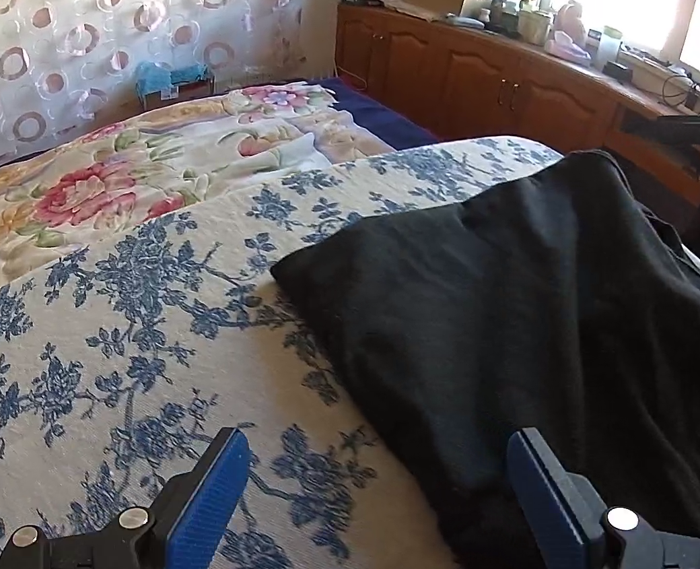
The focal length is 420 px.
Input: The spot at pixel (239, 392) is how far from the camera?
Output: Approx. 0.160 meters
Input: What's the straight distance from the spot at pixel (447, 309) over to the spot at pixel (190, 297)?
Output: Approx. 0.124 meters
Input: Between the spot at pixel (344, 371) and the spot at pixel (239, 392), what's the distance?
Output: Approx. 0.044 meters
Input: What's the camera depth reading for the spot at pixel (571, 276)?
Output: Approx. 0.185 meters
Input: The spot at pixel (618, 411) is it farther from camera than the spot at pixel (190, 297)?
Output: No
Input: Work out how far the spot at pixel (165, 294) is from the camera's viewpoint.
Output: Approx. 0.197 meters
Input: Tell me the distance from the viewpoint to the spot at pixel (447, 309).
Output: Approx. 0.177 meters
